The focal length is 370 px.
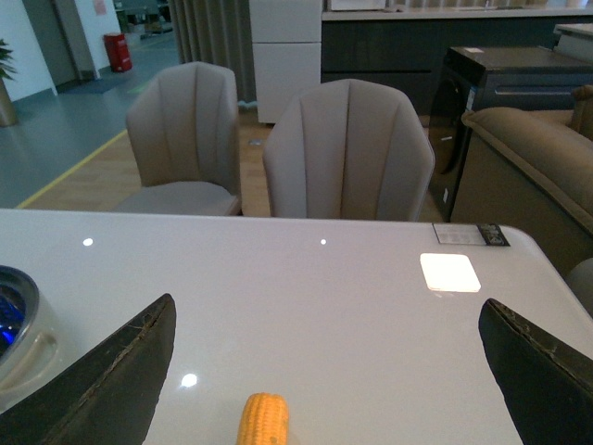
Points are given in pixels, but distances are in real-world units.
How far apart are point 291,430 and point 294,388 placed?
59 mm

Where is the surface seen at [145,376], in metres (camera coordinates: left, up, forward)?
(0.034, -0.034, 0.083)

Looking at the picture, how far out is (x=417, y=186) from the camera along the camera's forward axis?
0.92 metres

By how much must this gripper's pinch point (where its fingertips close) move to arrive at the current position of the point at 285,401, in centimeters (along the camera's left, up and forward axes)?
(2.0, -17.7, 31.8)

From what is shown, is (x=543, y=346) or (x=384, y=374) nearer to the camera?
(x=543, y=346)

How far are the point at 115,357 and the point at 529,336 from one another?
0.09 m

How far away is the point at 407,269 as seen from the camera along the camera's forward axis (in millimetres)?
687

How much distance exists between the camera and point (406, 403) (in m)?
0.46

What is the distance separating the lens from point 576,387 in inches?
2.73

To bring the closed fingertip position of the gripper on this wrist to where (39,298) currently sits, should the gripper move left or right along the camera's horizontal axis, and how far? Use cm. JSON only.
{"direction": "left", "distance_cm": 29.4}

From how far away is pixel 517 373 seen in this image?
0.278ft

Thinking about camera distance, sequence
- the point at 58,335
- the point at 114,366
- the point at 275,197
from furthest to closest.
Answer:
the point at 275,197 → the point at 58,335 → the point at 114,366

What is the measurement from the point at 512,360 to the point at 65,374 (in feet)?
0.32

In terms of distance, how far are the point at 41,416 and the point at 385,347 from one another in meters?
0.52

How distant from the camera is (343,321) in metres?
0.58

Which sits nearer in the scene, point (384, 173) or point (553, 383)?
point (553, 383)

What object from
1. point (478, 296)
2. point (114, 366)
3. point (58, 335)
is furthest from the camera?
point (478, 296)

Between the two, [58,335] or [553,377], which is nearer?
[553,377]

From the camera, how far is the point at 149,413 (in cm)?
8.6

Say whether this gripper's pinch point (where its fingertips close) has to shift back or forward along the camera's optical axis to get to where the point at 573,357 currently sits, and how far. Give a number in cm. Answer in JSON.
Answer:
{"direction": "back", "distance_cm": 2.5}

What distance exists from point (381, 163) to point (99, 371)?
1.00m

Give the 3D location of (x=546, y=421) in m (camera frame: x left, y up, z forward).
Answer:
(-0.053, -0.041, 0.077)

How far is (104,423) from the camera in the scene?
2.73 inches

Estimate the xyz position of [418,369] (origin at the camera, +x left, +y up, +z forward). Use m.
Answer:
(-0.165, -0.194, 0.499)

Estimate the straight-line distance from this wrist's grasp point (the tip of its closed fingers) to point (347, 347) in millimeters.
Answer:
463

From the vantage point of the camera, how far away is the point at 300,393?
46.0 cm

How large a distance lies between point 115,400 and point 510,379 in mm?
88
